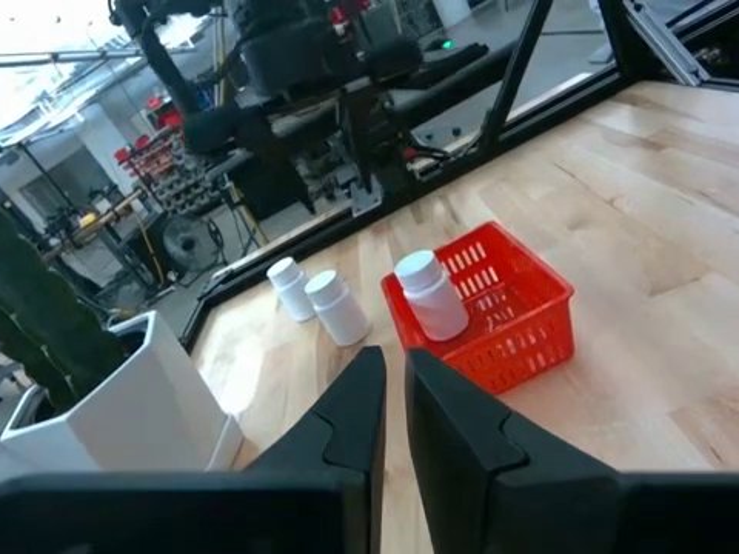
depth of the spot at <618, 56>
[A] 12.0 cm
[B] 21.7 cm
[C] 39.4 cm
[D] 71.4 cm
D
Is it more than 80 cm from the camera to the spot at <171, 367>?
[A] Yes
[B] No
B
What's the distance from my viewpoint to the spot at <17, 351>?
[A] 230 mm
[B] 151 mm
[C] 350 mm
C
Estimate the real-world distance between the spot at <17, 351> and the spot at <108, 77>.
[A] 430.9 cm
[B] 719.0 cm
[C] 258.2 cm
A
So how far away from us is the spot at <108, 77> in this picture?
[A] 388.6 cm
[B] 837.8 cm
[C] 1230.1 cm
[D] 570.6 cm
A
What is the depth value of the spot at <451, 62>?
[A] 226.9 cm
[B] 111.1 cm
B
